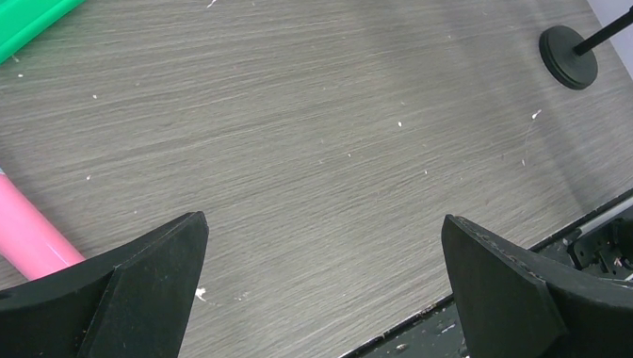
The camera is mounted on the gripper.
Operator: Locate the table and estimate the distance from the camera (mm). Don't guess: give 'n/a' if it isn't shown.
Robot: (307, 85), 431 millimeters
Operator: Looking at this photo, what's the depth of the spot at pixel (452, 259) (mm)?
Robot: 137
